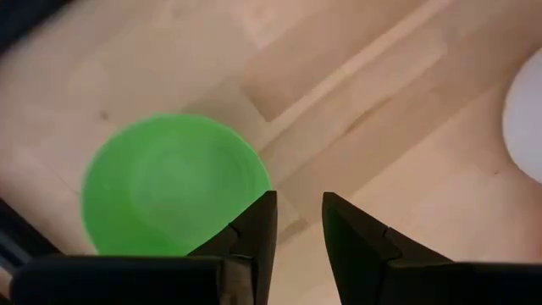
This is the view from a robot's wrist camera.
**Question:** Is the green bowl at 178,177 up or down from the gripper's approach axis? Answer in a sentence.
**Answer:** For pointing at the green bowl at 178,177, the required vertical shift in the gripper's frame is down.

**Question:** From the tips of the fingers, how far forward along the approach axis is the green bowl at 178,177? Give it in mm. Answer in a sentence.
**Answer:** To be level with the green bowl at 178,177, the gripper must still advance 79 millimetres.

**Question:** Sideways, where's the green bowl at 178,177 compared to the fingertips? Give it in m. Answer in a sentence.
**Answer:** Measured sideways from the fingers, the position of the green bowl at 178,177 is 0.077 metres to the left.

